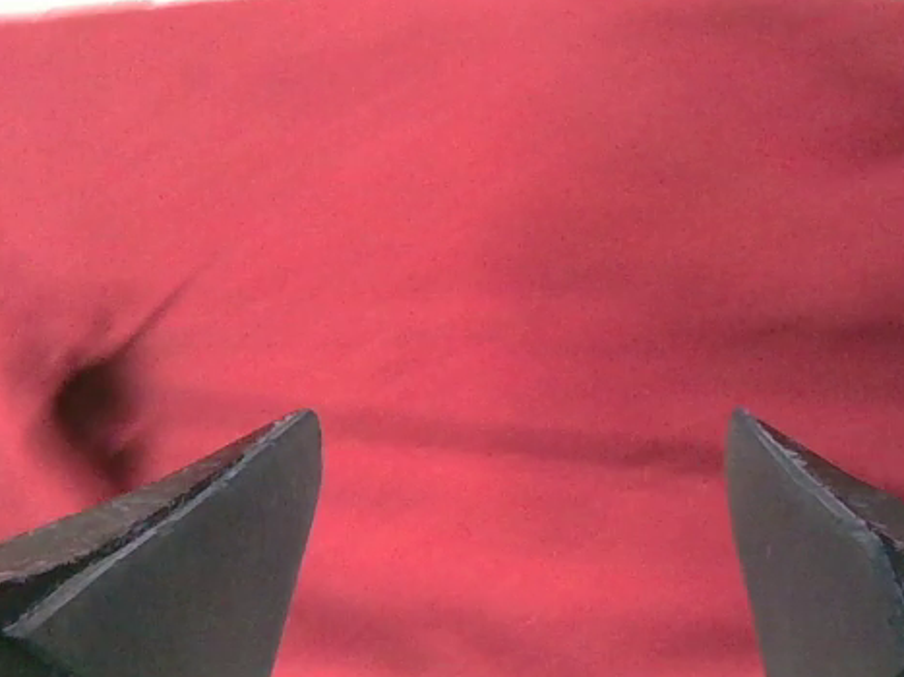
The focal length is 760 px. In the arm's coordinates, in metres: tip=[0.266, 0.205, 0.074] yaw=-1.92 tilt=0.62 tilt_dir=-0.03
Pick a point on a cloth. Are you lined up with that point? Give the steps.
Cloth: at (515, 227)
Going straight down, the gripper lands at: (578, 344)
Error right in the picture ≈ -0.017 m
Error up in the picture ≈ 0.031 m
Picture right, in the arm's axes = (cos(yaw), sin(yaw)) = (cos(-1.92), sin(-1.92)) = (-0.342, -0.940)
Picture up, in the arm's axes = (-sin(yaw), cos(yaw)) = (0.940, -0.342)
Move = error right × picture right + error up × picture up = -0.017 × (-0.342, -0.940) + 0.031 × (0.940, -0.342) = (0.035, 0.005) m
Target = tip + move = (0.266, 0.205) + (0.035, 0.005) = (0.301, 0.210) m
Distance to move = √(0.035² + 0.005²) = 0.035 m
Lined up (within 0.02 m)? 0.035 ≥ 0.02, so no
